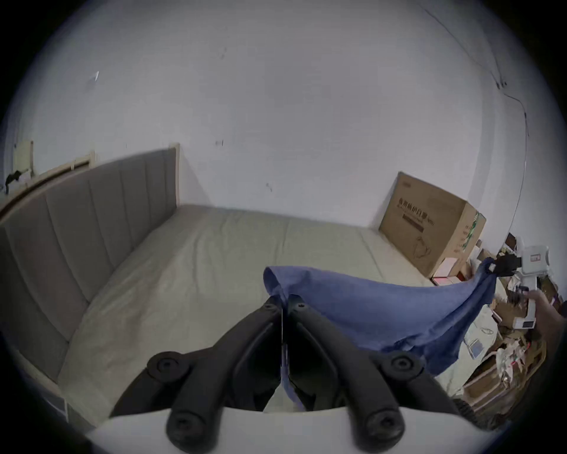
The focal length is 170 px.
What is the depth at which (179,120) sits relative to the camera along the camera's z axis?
735mm

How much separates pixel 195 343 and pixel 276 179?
2.966ft

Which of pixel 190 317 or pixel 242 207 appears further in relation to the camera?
pixel 242 207

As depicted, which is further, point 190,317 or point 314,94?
point 314,94

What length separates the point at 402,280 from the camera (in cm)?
67.0

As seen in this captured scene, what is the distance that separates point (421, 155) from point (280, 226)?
1.255 metres

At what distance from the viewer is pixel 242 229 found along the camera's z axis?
820 millimetres

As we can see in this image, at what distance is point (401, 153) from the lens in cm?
95.8

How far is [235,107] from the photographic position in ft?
2.482

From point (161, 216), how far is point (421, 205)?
1.522m

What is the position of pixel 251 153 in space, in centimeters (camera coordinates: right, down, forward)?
(-18.5, -42.8, 89.8)

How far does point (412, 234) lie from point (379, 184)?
422 mm

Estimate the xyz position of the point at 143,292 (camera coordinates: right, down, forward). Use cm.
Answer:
(-42.4, 19.6, 36.8)

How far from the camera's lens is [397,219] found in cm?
105.1

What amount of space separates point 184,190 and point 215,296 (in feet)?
2.592

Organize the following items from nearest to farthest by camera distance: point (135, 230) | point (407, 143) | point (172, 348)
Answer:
point (172, 348)
point (135, 230)
point (407, 143)

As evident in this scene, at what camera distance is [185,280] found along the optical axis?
18.28 inches

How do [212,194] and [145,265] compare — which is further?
[212,194]

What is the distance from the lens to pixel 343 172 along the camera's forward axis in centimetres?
100.3

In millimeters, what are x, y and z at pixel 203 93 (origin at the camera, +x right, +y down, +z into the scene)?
(-459, -768, 682)

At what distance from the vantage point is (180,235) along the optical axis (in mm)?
668

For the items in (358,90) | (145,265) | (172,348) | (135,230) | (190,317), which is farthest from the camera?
(358,90)

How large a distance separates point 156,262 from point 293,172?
852 millimetres
